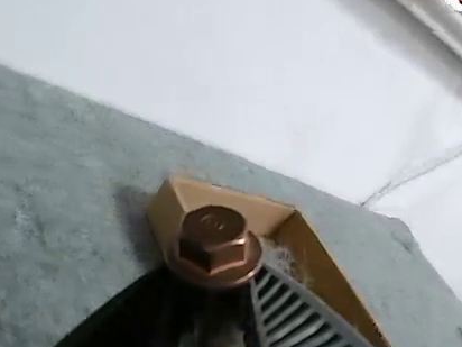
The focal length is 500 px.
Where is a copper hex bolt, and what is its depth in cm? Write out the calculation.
Pixel: (215, 254)
Endpoints: (180, 233), (260, 264)
Size in pixels = √((260 - 180)² + (264 - 233)²) = 86 px
True size ≈ 2.0 cm
Distance from the camera = focal length · true size / size in pixels = 500 · 2.0 / 86 = 11.6 cm
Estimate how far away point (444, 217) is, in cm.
86.8
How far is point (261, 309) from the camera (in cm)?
10.7
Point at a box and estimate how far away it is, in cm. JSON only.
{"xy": [273, 220], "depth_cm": 46.1}
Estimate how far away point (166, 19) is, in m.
0.45
